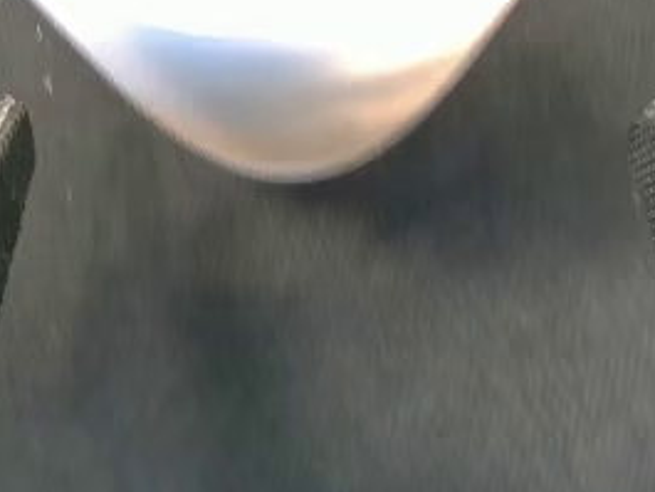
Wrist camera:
### Please estimate how far the spot at pixel <379, 411> lies from the spot at pixel <540, 132>. Give it in centimeters. Don't use digits.
Seven centimetres.

### what depth is the spot at pixel <540, 132> at
Give it in centimeters. Don't use digits.
Seventeen centimetres.

### Calculate the distance from the spot at pixel <85, 159> to the spot at pixel <582, 216>. Give it in centimeters. Don't use digits.
Eleven centimetres.

### How far does the spot at pixel <502, 260> lie from the point of view of this shot (centimeters)? Don't use digits.
Seventeen centimetres.

### At what distance from the camera does the spot at pixel <606, 456> appear (centimeters)? Don't use digits.
Sixteen centimetres.

### Checking: how far is the spot at pixel <379, 411> from my camera right now (centimeters)? Don't use digits.
Sixteen centimetres.

### What's the 3D distance the spot at pixel <280, 194> to the spot at pixel <502, 260> (centimeters)? Don't use digits.
Five centimetres.

### how far away is the spot at pixel <582, 216> from the camera in this shot
Give it in centimeters. Don't use digits.
Seventeen centimetres.

